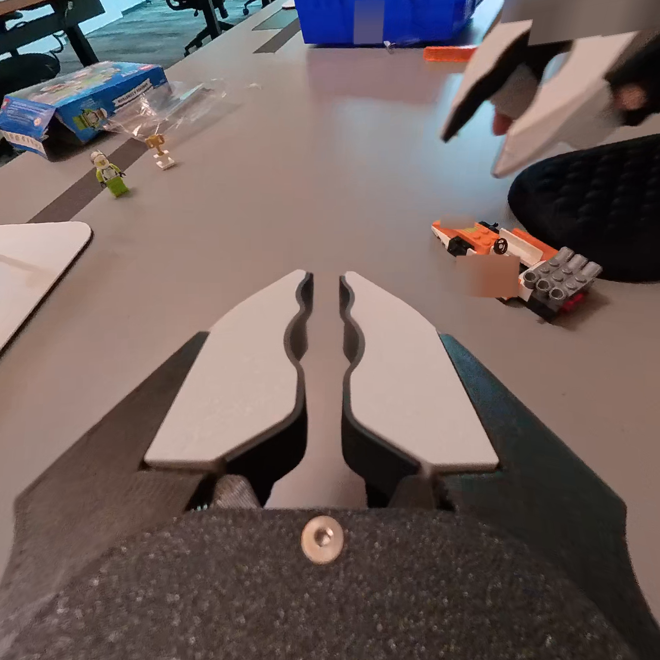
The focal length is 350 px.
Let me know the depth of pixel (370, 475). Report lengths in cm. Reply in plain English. In this image, the depth of pixel (370, 475) is roughly 7.6 centimetres.
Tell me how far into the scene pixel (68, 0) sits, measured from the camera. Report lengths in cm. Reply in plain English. The camera sees pixel (68, 0) at a depth of 137.2 centimetres.
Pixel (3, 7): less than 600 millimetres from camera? no
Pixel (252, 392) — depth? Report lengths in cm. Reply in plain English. Measured from the camera, pixel (252, 392) is 7.8 centimetres away.
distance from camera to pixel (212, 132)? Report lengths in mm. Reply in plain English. Pixel (212, 132) has a depth from the camera of 408 millimetres.
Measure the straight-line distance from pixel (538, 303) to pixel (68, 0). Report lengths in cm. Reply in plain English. The real-world distance between pixel (538, 303) and pixel (68, 0) is approximately 221.9 centimetres.
